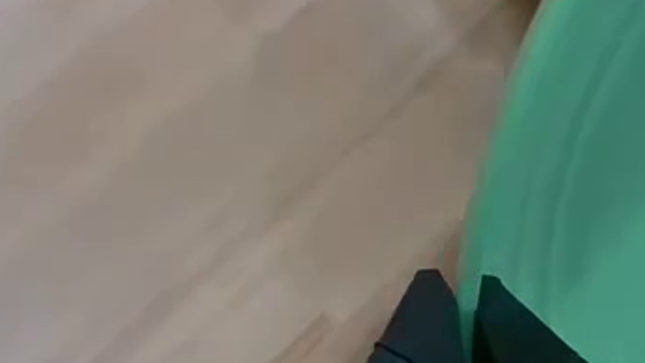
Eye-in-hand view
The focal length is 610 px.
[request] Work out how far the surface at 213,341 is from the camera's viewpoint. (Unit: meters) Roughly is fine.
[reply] Close to 0.31 m.
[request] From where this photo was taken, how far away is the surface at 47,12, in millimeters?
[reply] Roughly 281 mm from the viewpoint.
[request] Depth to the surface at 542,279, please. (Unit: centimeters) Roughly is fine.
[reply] 12 cm, roughly.
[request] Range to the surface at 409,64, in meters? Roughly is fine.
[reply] That's 0.32 m.
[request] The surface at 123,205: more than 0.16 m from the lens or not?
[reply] yes
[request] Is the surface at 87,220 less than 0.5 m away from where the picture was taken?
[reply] yes
